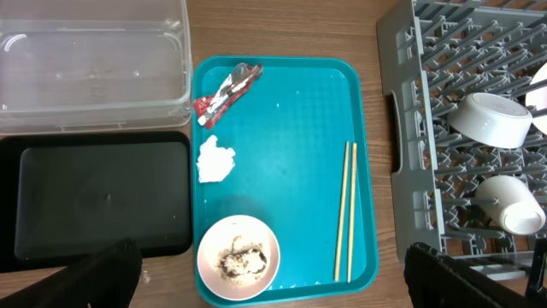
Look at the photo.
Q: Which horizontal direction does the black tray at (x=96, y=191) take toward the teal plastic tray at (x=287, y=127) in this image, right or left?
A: right
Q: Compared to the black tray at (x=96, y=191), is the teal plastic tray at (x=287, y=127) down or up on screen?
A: up
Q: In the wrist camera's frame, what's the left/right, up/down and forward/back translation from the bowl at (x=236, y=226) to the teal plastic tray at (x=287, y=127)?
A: right by 3.3 inches / up by 6.3 inches / forward by 2.6 inches
